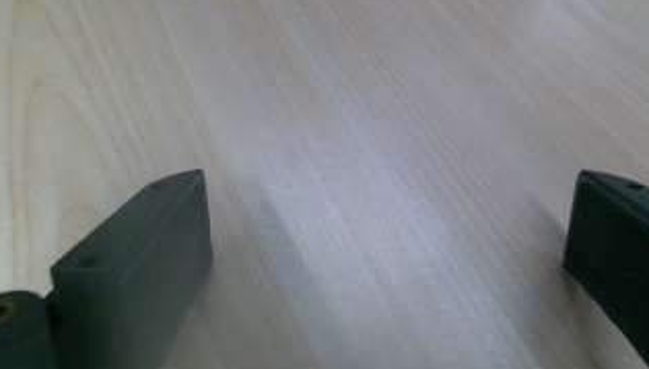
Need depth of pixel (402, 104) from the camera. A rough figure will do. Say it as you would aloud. twelve centimetres
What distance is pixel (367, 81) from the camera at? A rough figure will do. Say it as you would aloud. twelve centimetres
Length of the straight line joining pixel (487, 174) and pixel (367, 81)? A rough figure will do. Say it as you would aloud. four centimetres
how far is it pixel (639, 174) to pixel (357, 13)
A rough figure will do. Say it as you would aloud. nine centimetres
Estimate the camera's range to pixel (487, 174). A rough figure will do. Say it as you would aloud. eleven centimetres
